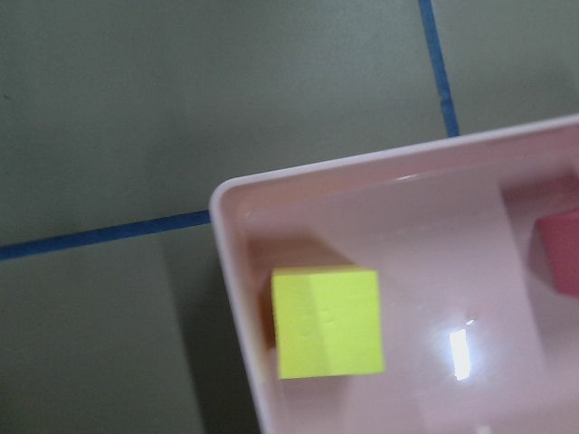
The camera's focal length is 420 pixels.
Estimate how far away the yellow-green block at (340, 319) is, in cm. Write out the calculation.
True size ≈ 6.3 cm
Edges: (275, 323), (379, 317)
Apparent size = √((379 − 275)² + (323 − 317)²) = 104 px
Distance = focal length × true size / apparent size = 420 × 6.3 / 104 = 25.4 cm
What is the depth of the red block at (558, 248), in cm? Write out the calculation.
True size ≈ 5.9 cm
Edges: (558, 214), (558, 289)
Apparent size = 289 − 214 = 75 px
Distance = focal length × true size / apparent size = 420 × 5.9 / 75 = 33.0 cm
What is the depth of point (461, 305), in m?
0.317
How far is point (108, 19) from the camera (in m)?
0.314
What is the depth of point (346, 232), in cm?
31.4
